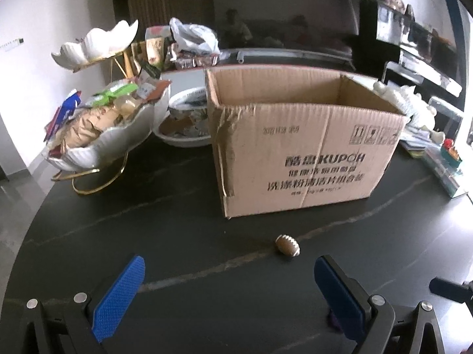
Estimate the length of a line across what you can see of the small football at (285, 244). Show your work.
Real size ≈ 3.2 cm
Edge pixels: (275, 239), (300, 253)
Size in pixels = √((300 - 275)² + (253 - 239)²) = 29 px
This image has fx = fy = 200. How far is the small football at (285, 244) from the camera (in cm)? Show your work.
Distance = focal length × real size / size in pixels = 200 × 3.2 / 29 = 22.1 cm
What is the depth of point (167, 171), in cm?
34.1
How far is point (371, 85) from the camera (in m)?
1.07
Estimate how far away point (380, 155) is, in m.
0.20
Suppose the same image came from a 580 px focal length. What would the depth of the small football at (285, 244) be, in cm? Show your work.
Distance = focal length × real size / size in pixels = 580 × 3.2 / 29 = 64.0 cm
